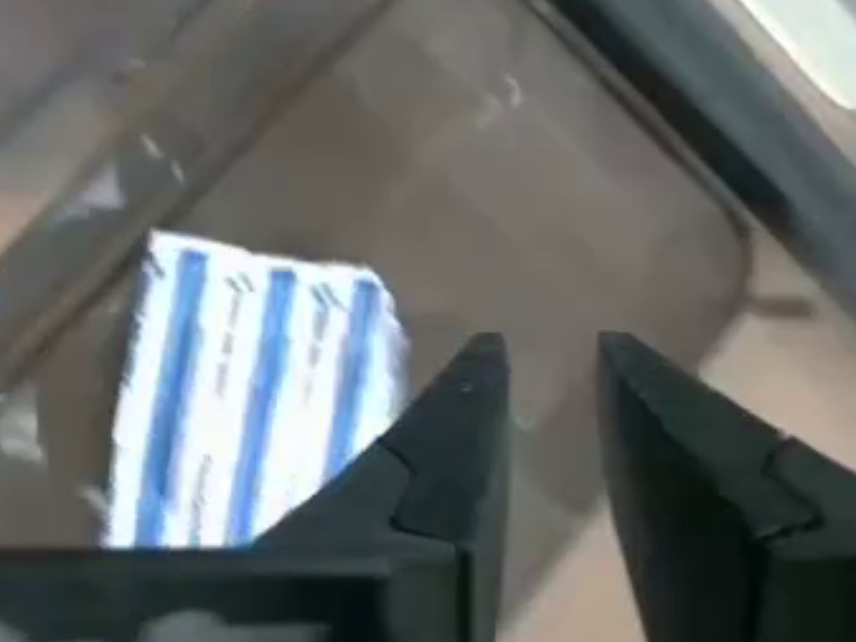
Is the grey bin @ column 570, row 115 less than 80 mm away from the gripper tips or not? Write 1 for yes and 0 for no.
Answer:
0
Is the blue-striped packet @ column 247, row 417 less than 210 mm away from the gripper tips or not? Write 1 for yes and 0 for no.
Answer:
1
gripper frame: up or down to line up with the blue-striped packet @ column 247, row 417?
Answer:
down
